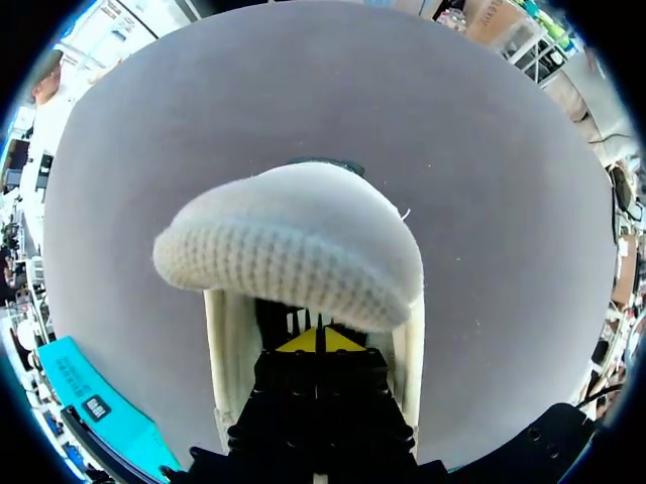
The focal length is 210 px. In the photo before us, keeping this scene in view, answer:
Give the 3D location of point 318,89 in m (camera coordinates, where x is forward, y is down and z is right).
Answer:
(0.136, -0.125, -0.002)

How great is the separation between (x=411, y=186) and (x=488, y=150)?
9.3 cm

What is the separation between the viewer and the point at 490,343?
13.8 cm

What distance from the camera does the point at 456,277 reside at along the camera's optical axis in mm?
138

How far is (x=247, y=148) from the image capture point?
14.1 centimetres

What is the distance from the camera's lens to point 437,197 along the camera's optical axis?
0.136 m

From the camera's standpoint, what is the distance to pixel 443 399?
0.143 meters

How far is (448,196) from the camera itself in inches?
5.32

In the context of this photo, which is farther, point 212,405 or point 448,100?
point 212,405

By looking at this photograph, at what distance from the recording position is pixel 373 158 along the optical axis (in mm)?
137

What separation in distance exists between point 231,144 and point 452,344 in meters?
0.240

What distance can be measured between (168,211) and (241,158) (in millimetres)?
81

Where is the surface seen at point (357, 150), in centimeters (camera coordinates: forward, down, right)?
(13.7, -6.7, 2.5)

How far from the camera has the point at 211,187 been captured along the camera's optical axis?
0.473ft

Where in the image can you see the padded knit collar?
(294, 253)

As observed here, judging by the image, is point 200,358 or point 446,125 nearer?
point 446,125

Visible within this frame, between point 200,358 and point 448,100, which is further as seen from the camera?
point 200,358
